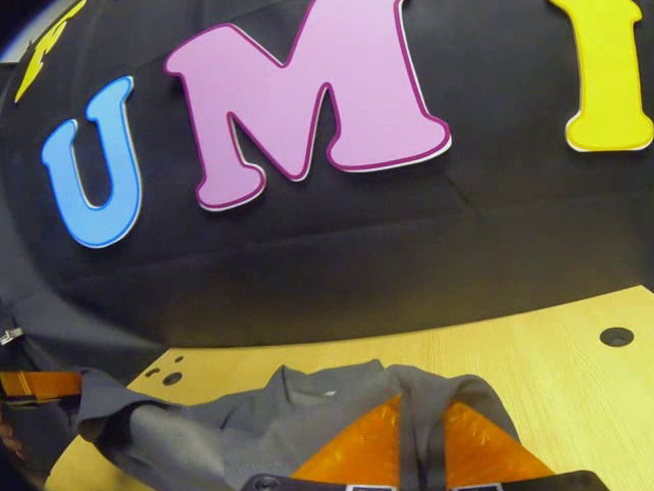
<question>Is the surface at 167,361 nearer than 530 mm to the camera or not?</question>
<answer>No</answer>
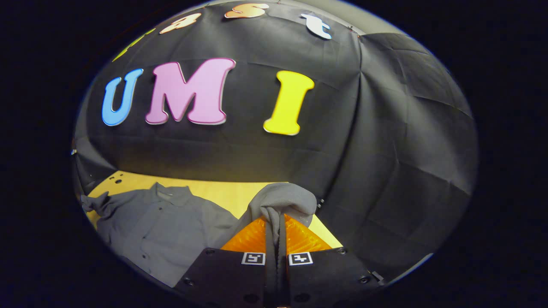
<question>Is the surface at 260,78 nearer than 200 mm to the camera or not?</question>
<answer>No</answer>
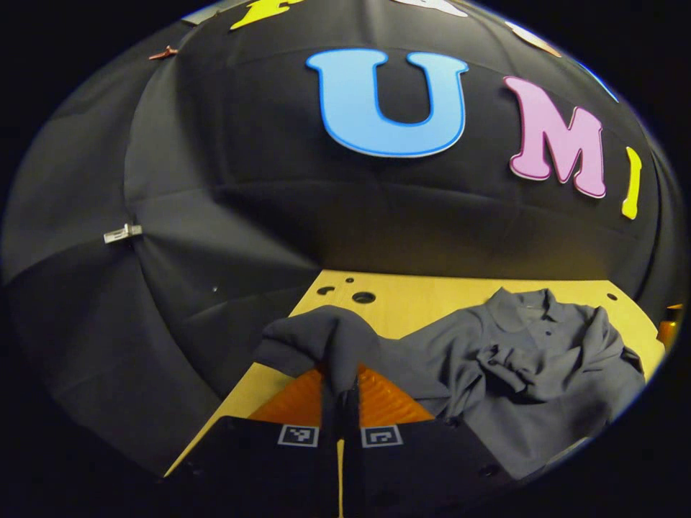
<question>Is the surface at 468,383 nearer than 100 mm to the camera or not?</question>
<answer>No</answer>
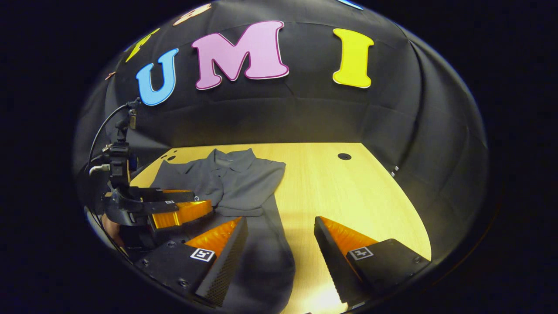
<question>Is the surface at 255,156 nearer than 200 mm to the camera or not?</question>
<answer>No</answer>
